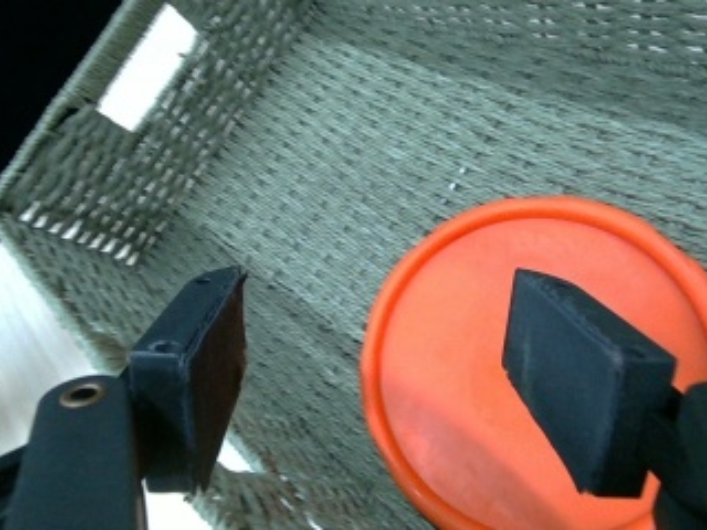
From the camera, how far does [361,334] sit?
0.860ft

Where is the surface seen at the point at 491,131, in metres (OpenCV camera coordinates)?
(0.075, -0.073, 0.268)

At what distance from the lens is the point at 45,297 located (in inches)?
8.21

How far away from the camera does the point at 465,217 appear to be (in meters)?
0.23

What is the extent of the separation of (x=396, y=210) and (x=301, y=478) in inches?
5.98

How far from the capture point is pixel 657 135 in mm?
229

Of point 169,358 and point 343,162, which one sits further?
point 343,162

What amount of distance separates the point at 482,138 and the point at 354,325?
4.95 inches

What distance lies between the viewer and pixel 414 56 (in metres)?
0.31

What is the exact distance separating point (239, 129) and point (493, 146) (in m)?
0.19

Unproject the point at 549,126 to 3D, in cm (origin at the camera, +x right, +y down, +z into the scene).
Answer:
(10.1, -7.2, 25.4)

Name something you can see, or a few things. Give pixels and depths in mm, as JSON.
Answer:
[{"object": "plate", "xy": [458, 332], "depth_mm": 222}, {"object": "basket floor", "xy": [359, 133], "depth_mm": 310}]

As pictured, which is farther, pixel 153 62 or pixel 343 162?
pixel 153 62

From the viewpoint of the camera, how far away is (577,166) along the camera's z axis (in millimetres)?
241

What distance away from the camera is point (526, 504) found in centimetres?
19.0

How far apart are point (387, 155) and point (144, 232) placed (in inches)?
7.45

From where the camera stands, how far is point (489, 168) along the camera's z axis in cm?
26.2

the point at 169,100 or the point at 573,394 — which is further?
the point at 169,100
